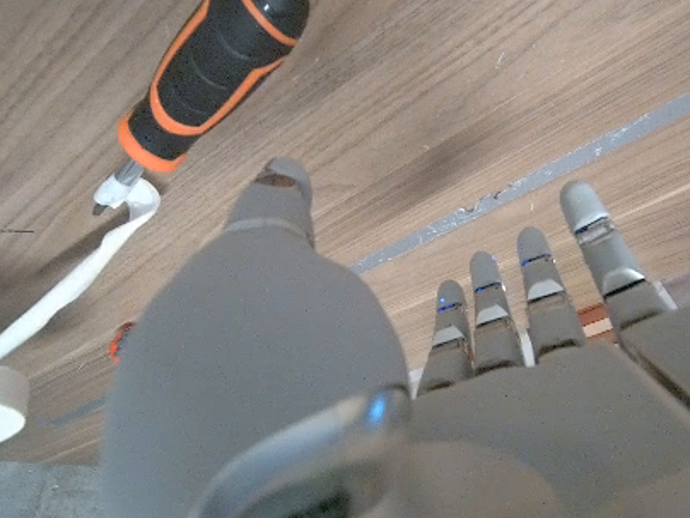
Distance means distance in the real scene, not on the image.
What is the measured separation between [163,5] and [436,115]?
5.75 inches

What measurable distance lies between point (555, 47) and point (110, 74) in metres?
0.237

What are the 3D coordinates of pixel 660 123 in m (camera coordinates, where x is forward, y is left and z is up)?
(0.243, -0.227, 0.090)

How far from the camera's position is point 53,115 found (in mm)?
234

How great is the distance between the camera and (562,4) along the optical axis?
18.6 cm

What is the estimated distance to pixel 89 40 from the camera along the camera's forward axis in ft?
0.670

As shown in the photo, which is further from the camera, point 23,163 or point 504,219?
point 504,219

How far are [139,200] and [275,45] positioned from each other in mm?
158

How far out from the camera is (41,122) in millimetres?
237

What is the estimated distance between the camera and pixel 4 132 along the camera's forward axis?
0.242 metres

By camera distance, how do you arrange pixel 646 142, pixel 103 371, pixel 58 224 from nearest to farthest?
pixel 646 142 → pixel 58 224 → pixel 103 371

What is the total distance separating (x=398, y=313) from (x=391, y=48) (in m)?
0.281

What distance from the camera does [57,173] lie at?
264 mm

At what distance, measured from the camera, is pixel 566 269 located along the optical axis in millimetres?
380

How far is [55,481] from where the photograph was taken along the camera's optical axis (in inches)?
30.75

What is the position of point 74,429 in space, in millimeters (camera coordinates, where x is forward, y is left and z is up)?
(640, 395, -237)

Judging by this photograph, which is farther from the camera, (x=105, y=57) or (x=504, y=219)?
(x=504, y=219)

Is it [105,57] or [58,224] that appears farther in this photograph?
[58,224]

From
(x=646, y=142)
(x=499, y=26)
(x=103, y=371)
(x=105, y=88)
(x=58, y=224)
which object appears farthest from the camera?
(x=103, y=371)

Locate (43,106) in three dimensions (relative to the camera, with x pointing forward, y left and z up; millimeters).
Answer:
(230, 152, 72)

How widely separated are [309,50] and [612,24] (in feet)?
0.549

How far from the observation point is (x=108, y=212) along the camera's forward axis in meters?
0.291

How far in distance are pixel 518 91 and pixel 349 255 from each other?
0.182m
